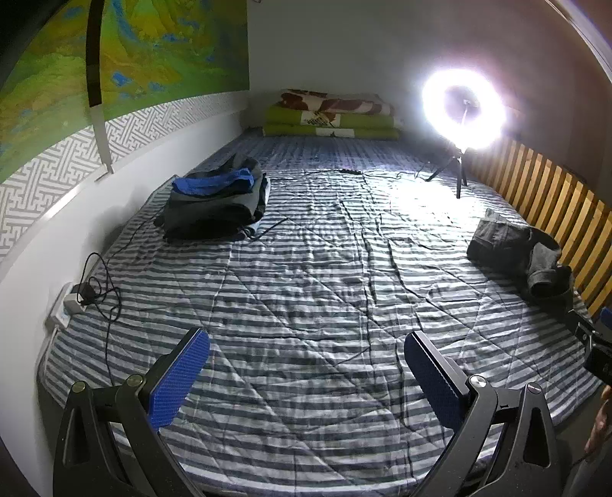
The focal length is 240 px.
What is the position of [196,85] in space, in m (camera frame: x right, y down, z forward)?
(-0.643, -0.983, 0.976)

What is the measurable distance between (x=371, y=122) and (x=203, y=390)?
6.408ft

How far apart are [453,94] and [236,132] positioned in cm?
167.1

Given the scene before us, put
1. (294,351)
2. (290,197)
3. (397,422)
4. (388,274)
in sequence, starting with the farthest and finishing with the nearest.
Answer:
1. (290,197)
2. (388,274)
3. (294,351)
4. (397,422)

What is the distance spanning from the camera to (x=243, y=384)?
30.4 cm

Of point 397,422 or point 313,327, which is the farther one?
point 313,327

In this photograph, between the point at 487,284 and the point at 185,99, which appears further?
the point at 185,99

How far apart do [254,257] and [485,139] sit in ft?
3.827

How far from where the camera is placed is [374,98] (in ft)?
5.372

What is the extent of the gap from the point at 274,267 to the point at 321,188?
1.481 feet

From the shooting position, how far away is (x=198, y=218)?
0.515 metres

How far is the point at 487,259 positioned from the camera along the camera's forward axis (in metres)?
0.525

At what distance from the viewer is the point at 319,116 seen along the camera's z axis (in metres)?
1.633

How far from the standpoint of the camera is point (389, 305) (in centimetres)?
42.2

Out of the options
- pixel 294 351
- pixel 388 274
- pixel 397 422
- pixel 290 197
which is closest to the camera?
pixel 397 422

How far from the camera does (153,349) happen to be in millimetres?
332

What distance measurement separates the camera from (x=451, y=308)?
41.5cm

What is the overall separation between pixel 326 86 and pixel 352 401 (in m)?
2.139

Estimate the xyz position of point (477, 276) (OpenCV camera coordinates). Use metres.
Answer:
(0.437, 0.053, 0.488)

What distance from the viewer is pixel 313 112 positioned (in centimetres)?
163.1

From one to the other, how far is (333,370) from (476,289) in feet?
1.311

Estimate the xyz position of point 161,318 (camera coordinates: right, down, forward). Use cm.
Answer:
(-28.8, 12.4, 38.5)

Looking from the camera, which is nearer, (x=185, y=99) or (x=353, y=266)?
(x=353, y=266)
